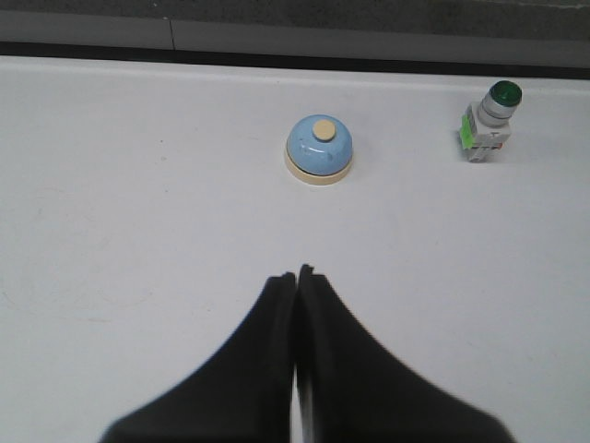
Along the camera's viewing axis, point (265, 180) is 40.4 centimeters out.
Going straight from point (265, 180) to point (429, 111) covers 18.8 centimeters.
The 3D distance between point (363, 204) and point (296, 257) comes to 8.0 centimeters.
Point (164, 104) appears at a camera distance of 43.2 centimeters.
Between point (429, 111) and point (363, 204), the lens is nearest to point (363, 204).
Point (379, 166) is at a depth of 42.4 centimeters.
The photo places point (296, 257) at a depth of 37.1 centimeters.
